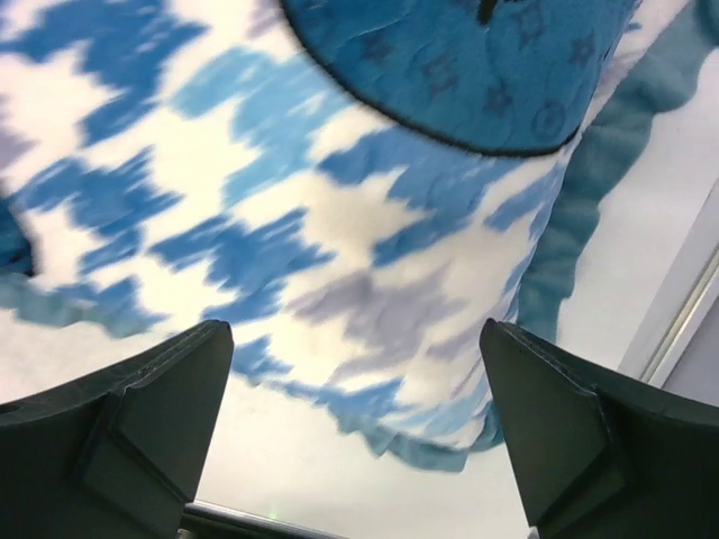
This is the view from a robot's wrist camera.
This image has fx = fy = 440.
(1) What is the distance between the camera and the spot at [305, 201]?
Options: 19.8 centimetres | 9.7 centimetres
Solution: 19.8 centimetres
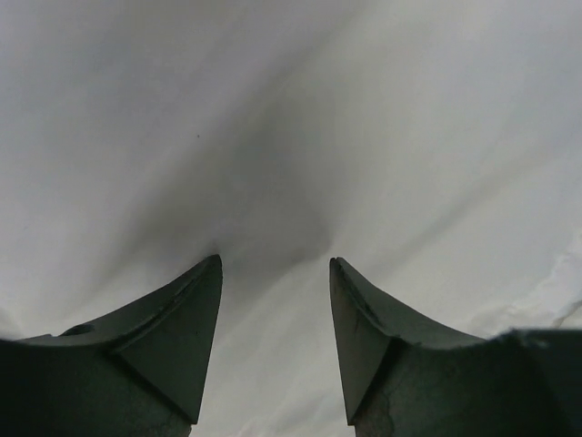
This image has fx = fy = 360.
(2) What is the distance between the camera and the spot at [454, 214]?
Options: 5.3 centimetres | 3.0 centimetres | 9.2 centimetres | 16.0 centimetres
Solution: 16.0 centimetres
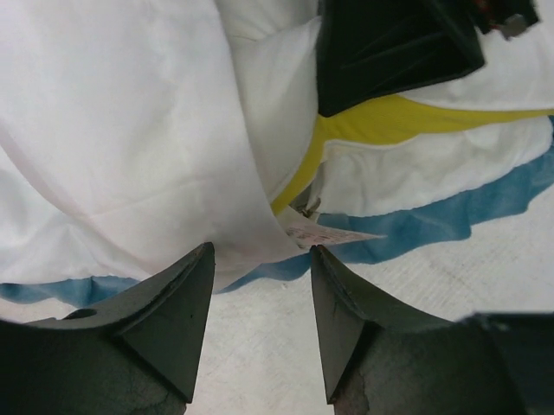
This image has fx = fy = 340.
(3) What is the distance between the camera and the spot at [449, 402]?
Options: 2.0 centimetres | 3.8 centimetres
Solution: 3.8 centimetres
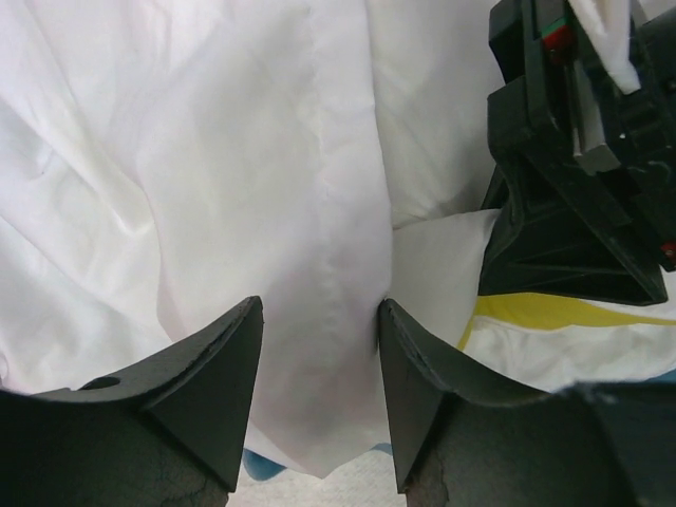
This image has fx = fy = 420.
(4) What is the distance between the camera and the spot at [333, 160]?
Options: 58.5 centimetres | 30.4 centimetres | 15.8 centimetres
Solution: 15.8 centimetres
